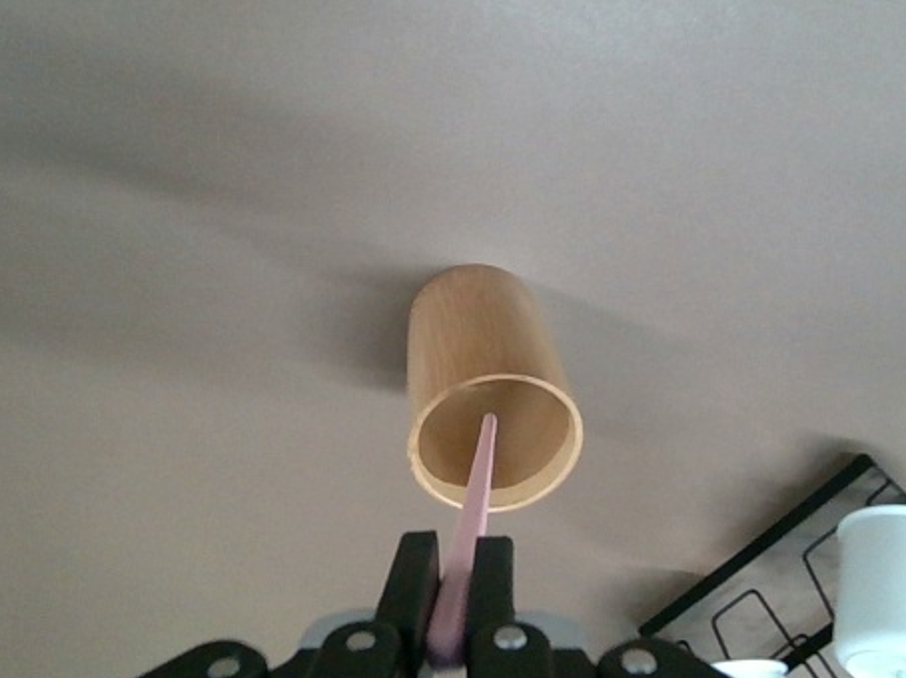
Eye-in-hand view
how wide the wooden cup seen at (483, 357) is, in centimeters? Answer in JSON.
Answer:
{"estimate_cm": 7.9}
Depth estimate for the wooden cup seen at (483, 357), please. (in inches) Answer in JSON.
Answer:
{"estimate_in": 14.1}
